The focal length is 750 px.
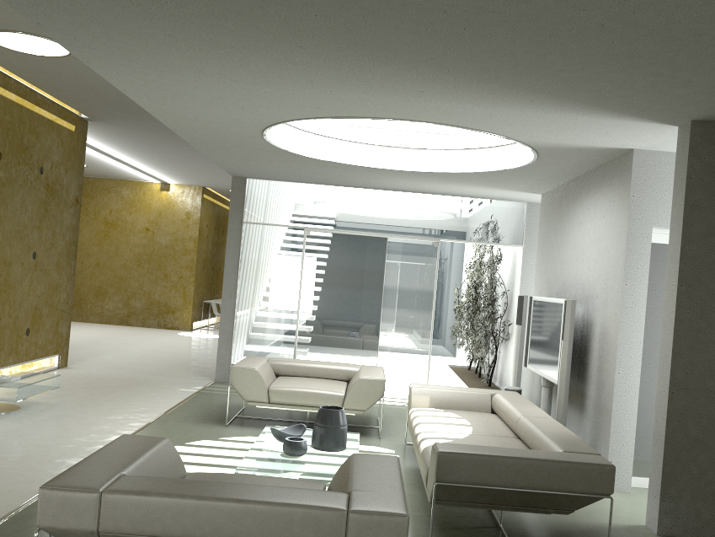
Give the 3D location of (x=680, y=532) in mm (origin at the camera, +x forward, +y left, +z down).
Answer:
(4758, -2097, 1709)

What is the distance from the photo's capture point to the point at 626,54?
3643 mm

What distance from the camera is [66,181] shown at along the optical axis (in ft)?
31.6

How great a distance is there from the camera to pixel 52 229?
9.32 metres

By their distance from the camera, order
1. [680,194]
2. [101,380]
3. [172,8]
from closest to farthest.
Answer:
[172,8] → [680,194] → [101,380]

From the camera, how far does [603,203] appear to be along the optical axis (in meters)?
6.51

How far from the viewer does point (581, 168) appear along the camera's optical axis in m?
6.94

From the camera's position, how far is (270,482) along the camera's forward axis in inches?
149

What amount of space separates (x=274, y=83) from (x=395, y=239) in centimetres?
512

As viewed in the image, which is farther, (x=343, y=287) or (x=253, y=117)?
(x=343, y=287)

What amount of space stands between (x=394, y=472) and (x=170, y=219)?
14.3m

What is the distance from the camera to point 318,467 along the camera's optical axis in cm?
505

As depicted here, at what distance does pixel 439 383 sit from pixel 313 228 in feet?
11.1

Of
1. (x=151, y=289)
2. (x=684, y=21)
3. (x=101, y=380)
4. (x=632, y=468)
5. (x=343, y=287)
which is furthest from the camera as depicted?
(x=151, y=289)

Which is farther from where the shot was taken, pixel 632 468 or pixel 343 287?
pixel 343 287

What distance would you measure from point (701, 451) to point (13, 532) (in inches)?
162

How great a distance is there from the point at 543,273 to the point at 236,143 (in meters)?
3.75

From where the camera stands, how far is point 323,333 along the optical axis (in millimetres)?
9797

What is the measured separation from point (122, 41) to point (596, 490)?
144 inches

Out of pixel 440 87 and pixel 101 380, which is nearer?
pixel 440 87

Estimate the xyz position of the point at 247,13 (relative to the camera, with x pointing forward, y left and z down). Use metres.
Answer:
(3.58, 0.52, -1.21)

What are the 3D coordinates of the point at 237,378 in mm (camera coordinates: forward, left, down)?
(7081, 1128, 1043)

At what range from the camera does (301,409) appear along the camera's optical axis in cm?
707
